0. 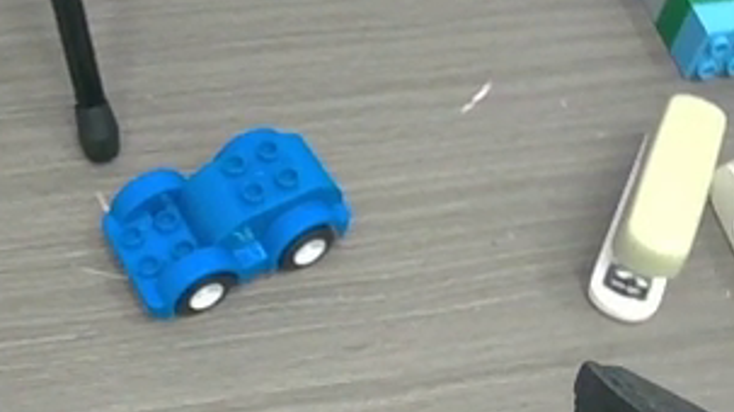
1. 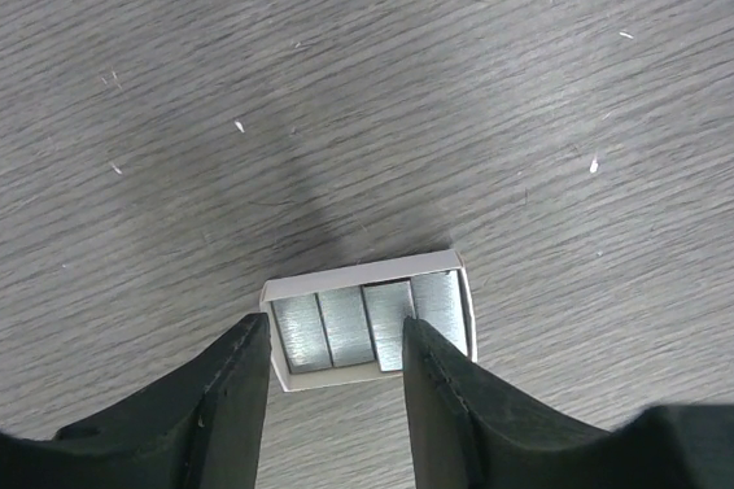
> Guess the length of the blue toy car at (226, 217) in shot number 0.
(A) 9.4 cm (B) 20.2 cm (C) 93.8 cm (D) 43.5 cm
(A)
